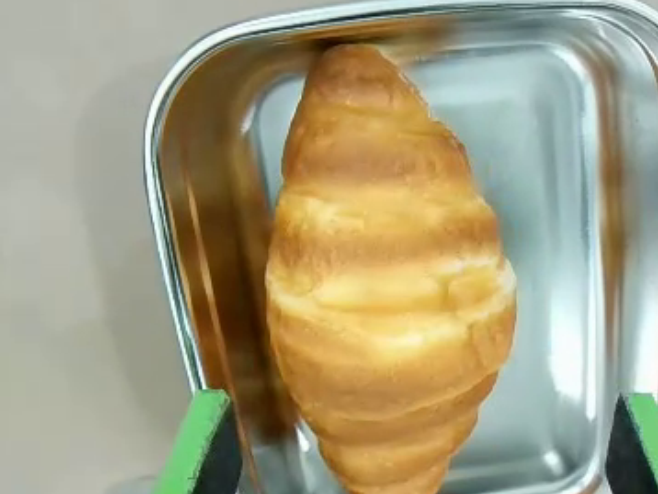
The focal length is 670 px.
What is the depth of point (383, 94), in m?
0.163
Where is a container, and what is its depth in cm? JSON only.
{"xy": [572, 94], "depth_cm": 18.8}
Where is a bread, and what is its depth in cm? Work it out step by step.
Position in the image: (392, 283)
Endpoints: (267, 317), (498, 242)
Size in the image = √((498 - 267)² + (317 - 242)²) = 243 px
True size ≈ 6.3 cm
Depth = focal length · true size / size in the image = 670 · 6.3 / 243 = 17.4 cm
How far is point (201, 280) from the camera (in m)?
0.156
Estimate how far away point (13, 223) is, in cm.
19.4
